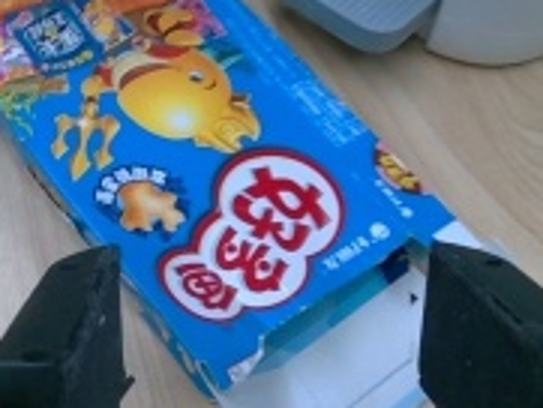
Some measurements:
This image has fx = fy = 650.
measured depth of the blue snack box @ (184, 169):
211 mm.
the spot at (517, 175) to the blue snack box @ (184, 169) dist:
129 mm.
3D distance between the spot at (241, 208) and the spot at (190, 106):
43 mm.
